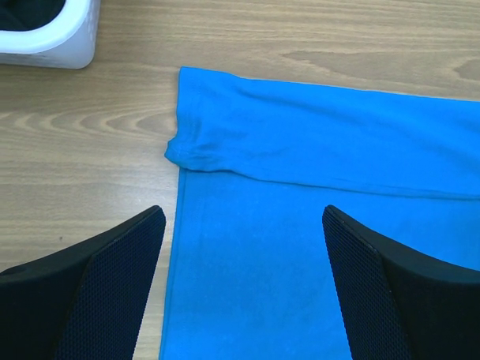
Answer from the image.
**Question:** Which side of the white basket seen at (43, 44) do I nudge, right or left, so it ends up farther from the middle of the image?
a: left b: right
**Answer:** b: right

**Question:** Which way should the camera turn, left or right, for the white basket seen at (43, 44) to leave the frame before whatever is at the centre of the current view does?
a: right b: left
**Answer:** a: right

